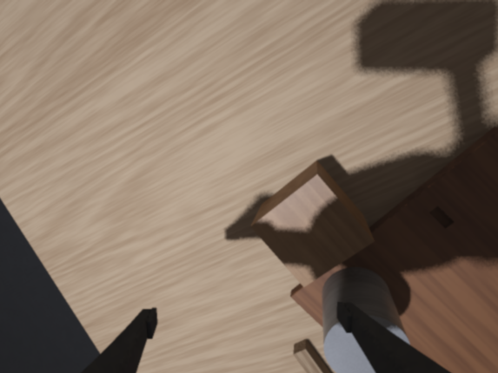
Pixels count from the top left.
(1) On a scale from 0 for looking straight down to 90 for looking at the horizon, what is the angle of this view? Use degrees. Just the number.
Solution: 16
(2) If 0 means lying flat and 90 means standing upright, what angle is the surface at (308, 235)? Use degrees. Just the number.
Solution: 0
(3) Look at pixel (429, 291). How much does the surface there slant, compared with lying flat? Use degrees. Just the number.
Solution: 0
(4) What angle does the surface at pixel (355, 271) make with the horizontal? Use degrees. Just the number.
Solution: 90
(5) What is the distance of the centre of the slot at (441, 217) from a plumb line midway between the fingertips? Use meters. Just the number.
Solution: 0.11
